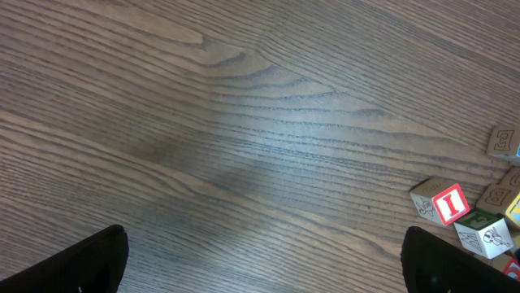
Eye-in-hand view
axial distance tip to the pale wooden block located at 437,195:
12.2 centimeters
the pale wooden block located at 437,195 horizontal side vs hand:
Right
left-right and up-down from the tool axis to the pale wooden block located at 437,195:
Right 15.9 centimeters, down 7.0 centimeters
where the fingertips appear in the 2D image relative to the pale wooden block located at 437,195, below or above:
Below
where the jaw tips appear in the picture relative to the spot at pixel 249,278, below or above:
Above
